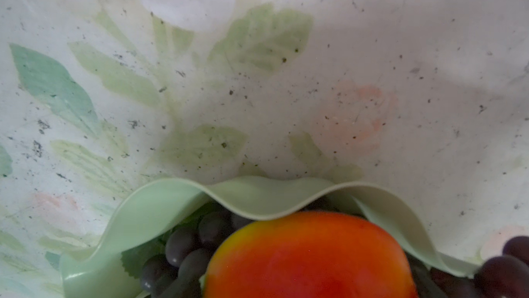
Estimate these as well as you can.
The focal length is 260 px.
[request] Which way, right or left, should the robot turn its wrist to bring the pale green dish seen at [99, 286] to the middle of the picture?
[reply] Left
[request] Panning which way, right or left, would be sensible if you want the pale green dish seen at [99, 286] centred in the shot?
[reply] Left
